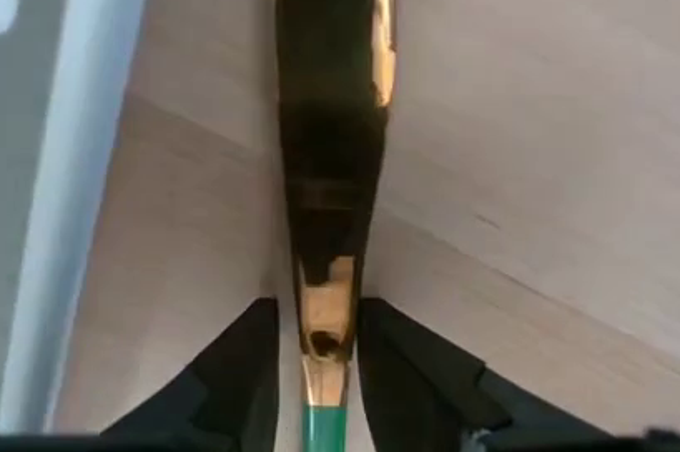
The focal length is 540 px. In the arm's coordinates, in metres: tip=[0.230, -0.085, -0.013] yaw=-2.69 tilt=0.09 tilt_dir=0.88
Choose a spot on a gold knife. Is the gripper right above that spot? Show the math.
Gold knife: at (326, 152)
Going straight down, the gripper lands at: (323, 324)
Offset right in the image ≈ -0.001 m
Offset up in the image ≈ 0.037 m
Image right, in the arm's axes = (cos(yaw), sin(yaw)) = (cos(-2.69), sin(-2.69)) = (-0.900, -0.436)
Image up, in the arm's axes = (-sin(yaw), cos(yaw)) = (0.436, -0.900)
Move = offset right × image right + offset up × image up = -0.001 × (-0.900, -0.436) + 0.037 × (0.436, -0.900) = (0.017, -0.033) m
New position = tip + move = (0.230, -0.085) + (0.017, -0.033) = (0.247, -0.118) m
Length of the move = √(0.017² + (-0.033)²) = 0.037 m
Lined up (within 0.02 m)? 0.037 ≥ 0.02, so no
